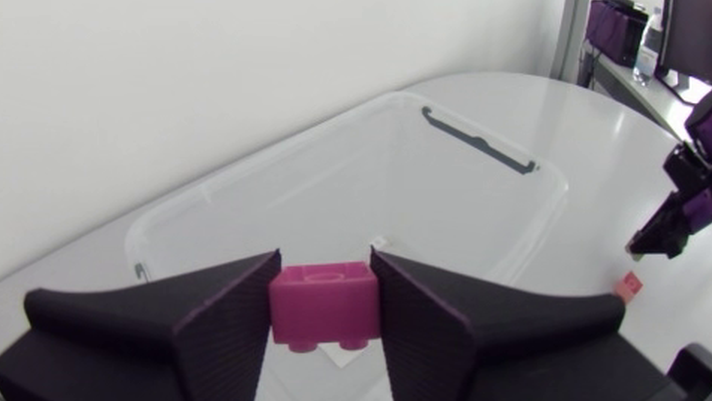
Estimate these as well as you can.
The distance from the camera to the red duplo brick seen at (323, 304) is 9.2 cm.
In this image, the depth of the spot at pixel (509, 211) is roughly 30.7 cm.
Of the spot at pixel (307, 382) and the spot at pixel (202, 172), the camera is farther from the spot at pixel (202, 172).
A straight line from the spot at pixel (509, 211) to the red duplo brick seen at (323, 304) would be 26.7 cm long.
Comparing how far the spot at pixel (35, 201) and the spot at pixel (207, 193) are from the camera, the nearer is the spot at pixel (207, 193).
